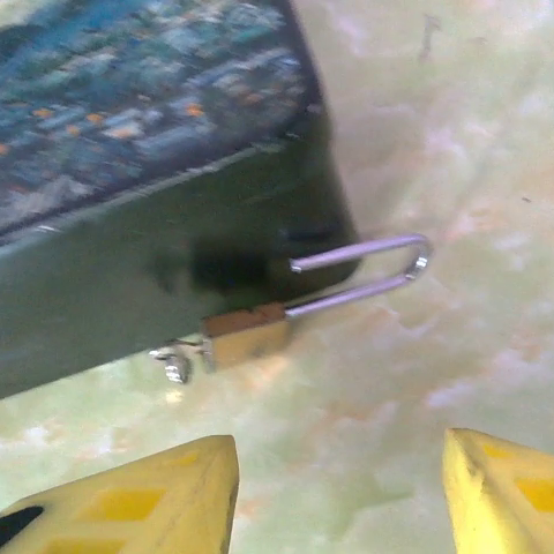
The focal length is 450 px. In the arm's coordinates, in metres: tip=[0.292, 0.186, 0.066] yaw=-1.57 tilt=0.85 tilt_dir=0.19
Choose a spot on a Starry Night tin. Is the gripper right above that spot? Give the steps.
Starry Night tin: pixel (121, 151)
Going straight down, the gripper lands at: (377, 457)
Gap right in the picture ≈ -0.039 m
Gap up in the picture ≈ 0.061 m
Picture right, in the arm's axes = (cos(yaw), sin(yaw)) = (cos(-1.57), sin(-1.57)) = (0.001, -1.000)
Picture up, in the arm's axes = (-sin(yaw), cos(yaw)) = (1.000, 0.001)
Move = gap right * picture right + gap up * picture up = -0.039 * (0.001, -1.000) + 0.061 * (1.000, 0.001) = (0.061, 0.039) m
Target = tip + move = (0.292, 0.186) + (0.061, 0.039) = (0.353, 0.225) m
Distance to move = sqrt(0.061^2 + 0.039^2) = 0.072 m
Lined up (within 0.02 m)? 0.072 >= 0.02, so no
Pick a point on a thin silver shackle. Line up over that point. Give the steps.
Thin silver shackle: pixel (397, 269)
Going straight down, the gripper lands at: (377, 457)
Gap right in the picture ≈ 0.011 m
Gap up in the picture ≈ 0.064 m
Picture right, in the arm's axes = (cos(yaw), sin(yaw)) = (cos(-1.57), sin(-1.57)) = (0.001, -1.000)
Picture up, in the arm's axes = (-sin(yaw), cos(yaw)) = (1.000, 0.001)
Move = gap right * picture right + gap up * picture up = 0.011 * (0.001, -1.000) + 0.064 * (1.000, 0.001) = (0.064, -0.011) m
Target = tip + move = (0.292, 0.186) + (0.064, -0.011) = (0.356, 0.175) m
Distance to move = sqrt(0.064^2 + (-0.011)^2) = 0.065 m
Lined up before moving (within 0.02 m)? 0.065 >= 0.02, so no
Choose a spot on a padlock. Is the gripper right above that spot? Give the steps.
Padlock: pixel (245, 335)
Going straight down, the gripper lands at: (377, 457)
Gap right in the picture ≈ -0.034 m
Gap up in the picture ≈ 0.035 m
Picture right, in the arm's axes = (cos(yaw), sin(yaw)) = (cos(-1.57), sin(-1.57)) = (0.001, -1.000)
Picture up, in the arm's axes = (-sin(yaw), cos(yaw)) = (1.000, 0.001)
Move = gap right * picture right + gap up * picture up = -0.034 * (0.001, -1.000) + 0.035 * (1.000, 0.001) = (0.035, 0.034) m
Target = tip + move = (0.292, 0.186) + (0.035, 0.034) = (0.327, 0.220) m
Distance to move = sqrt(0.035^2 + 0.034^2) = 0.049 m
Lined up (within 0.02 m)? 0.049 >= 0.02, so no
